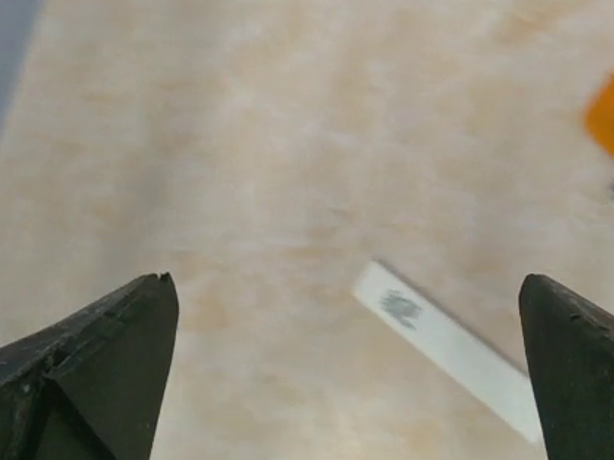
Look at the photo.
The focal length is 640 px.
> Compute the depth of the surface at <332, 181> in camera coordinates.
The surface at <332, 181> sits 46.7 cm from the camera.
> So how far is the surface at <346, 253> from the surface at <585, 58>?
A straight line from the surface at <346, 253> to the surface at <585, 58> would be 20.1 cm long.
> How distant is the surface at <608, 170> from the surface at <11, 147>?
The distance from the surface at <11, 147> to the surface at <608, 170> is 59.9 cm.
